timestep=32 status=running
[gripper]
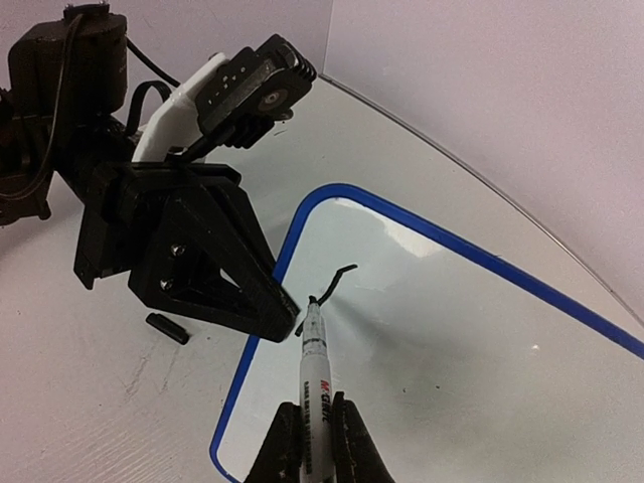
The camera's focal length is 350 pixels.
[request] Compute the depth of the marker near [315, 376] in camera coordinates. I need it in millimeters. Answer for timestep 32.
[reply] 101 millimetres
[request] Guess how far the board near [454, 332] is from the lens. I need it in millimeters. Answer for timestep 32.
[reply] 133 millimetres
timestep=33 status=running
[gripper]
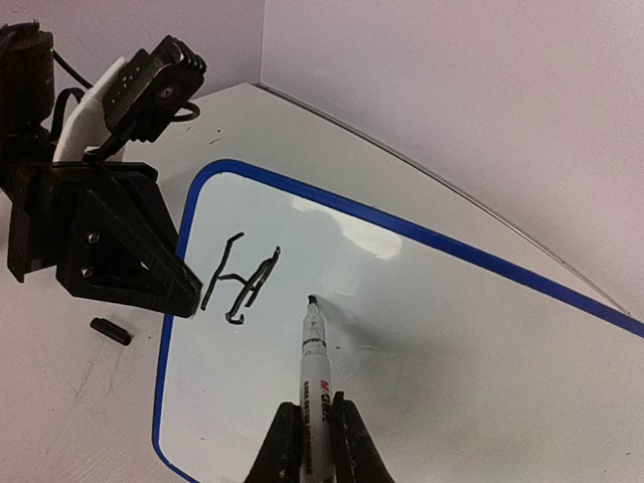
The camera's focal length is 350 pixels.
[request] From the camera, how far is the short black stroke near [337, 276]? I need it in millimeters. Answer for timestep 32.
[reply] 150 millimetres
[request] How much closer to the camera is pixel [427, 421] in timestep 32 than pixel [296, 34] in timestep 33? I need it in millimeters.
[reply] 436 millimetres
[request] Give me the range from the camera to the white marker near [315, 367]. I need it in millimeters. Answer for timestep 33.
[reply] 106 millimetres
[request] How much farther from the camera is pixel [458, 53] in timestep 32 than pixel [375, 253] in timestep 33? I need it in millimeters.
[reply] 310 millimetres
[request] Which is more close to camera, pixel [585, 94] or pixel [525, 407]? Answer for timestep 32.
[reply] pixel [525, 407]
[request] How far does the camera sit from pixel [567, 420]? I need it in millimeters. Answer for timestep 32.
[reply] 114 millimetres
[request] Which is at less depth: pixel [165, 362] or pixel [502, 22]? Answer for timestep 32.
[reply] pixel [165, 362]
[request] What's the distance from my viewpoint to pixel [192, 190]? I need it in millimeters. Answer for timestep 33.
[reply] 157 millimetres
